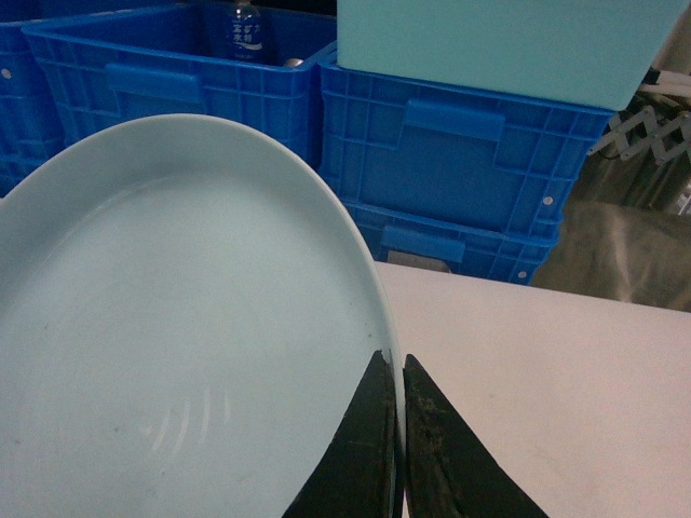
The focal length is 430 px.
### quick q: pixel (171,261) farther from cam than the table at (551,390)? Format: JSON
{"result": false}

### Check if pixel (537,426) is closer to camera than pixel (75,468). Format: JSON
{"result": false}

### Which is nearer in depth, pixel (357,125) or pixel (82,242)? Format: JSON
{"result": "pixel (82,242)"}

